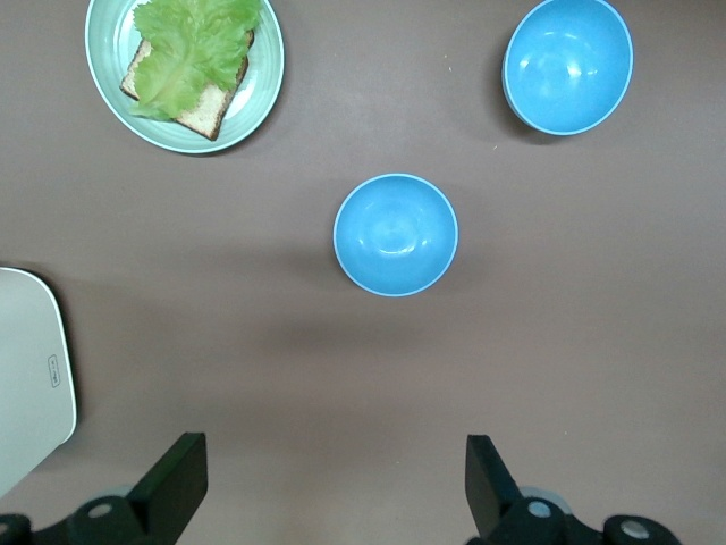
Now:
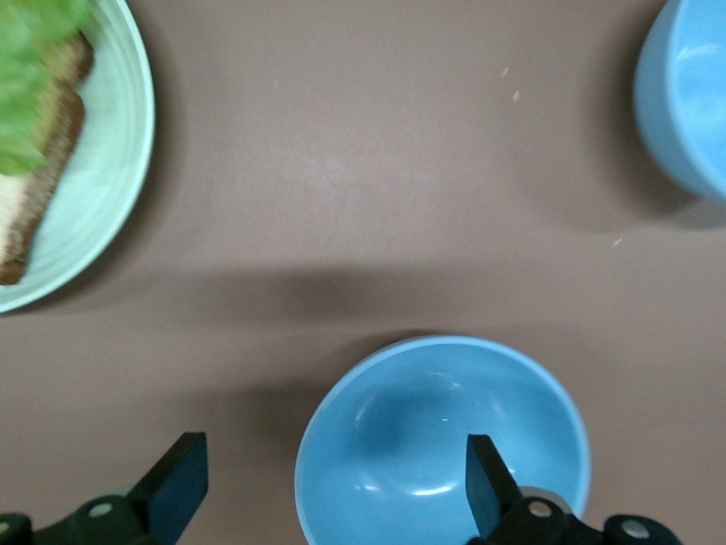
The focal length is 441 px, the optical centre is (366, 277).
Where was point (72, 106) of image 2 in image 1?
[245, 60]
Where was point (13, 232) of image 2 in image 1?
[218, 116]
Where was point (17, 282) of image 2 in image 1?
[215, 139]
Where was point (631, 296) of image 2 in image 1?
[500, 175]
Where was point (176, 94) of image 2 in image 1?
[288, 56]
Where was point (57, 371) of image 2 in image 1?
[224, 186]
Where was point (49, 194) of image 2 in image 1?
[230, 100]
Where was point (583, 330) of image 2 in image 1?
[474, 190]
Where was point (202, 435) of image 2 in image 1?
on the gripper
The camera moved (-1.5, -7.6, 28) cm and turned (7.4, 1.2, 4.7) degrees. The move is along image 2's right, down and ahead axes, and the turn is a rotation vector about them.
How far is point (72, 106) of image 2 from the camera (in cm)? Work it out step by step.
In image 1: (245, 60)
Lens distortion: small
Corrected for the turn = (245, 60) rotated by (-7.4, -1.2, -4.7) degrees = (227, 136)
Disparity in x = 227 - 72 = 155 px
Pixels from centre = 227 - 366 = -139 px
Depth = (focal length * move right - pixels from centre * move ahead) / disparity = (441 * (-1.5) - (-139) * 28) / 155 = (-661.5 - (-3892)) / 155 = 3230.5 / 155 = 20.8 cm
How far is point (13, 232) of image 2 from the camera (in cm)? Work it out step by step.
In image 1: (218, 116)
Lens distortion: small
Corrected for the turn = (218, 116) rotated by (-7.4, -1.2, -4.7) degrees = (203, 189)
Disparity in x = 203 - 13 = 190 px
Pixels from centre = 203 - 366 = -163 px
Depth = (focal length * move right - pixels from centre * move ahead) / disparity = (441 * (-1.5) - (-163) * 28) / 190 = (-661.5 - (-4564)) / 190 = 3902.5 / 190 = 20.5 cm
